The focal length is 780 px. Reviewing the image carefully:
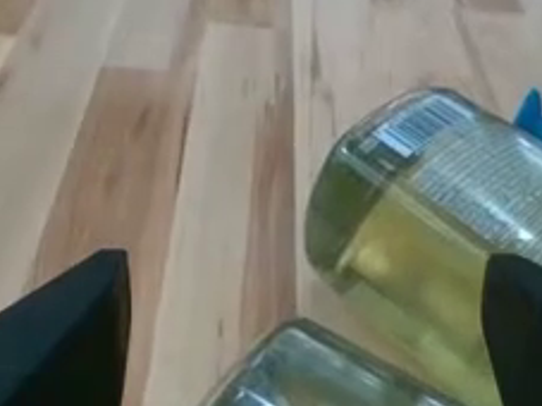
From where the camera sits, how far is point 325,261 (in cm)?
24.8

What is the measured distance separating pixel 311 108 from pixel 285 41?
0.060 metres

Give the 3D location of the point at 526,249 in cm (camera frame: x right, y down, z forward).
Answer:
(6.5, 1.2, 20.0)

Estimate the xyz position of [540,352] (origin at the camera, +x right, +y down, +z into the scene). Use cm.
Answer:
(3.1, 1.7, 9.2)

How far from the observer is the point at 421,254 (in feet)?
0.704

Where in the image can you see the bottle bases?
[509,249]

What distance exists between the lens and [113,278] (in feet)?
0.311

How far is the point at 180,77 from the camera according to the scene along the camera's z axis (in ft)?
1.172

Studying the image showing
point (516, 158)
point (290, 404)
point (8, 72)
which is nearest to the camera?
point (290, 404)

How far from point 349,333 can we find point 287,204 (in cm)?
6.4

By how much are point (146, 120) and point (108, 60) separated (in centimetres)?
5.1

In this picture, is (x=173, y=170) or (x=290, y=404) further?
(x=173, y=170)

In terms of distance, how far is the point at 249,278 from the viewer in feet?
0.883

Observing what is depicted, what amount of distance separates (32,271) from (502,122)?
161 millimetres

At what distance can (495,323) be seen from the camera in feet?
0.345

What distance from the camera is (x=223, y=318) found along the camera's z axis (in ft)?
0.834

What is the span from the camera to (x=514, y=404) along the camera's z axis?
3.89 inches

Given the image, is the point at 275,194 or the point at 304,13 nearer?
the point at 275,194
